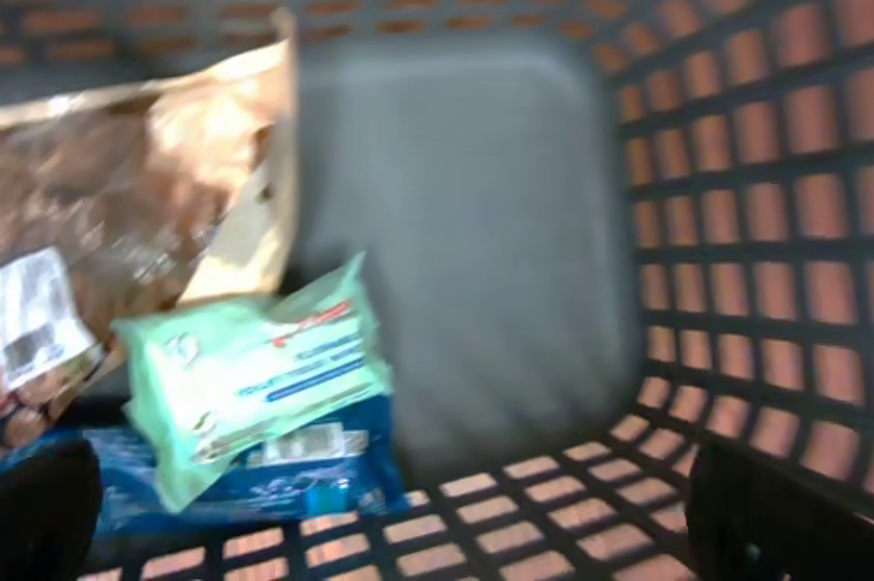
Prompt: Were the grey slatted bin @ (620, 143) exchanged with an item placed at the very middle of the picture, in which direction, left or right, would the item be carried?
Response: right

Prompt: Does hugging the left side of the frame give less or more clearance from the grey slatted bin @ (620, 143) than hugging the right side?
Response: more

